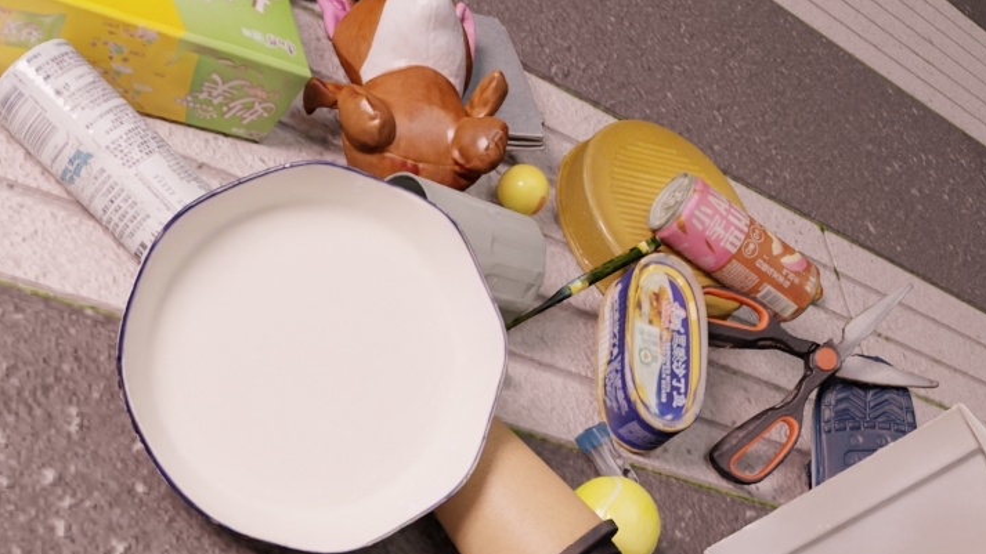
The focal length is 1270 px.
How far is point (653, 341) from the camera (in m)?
0.928
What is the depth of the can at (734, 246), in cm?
104.0
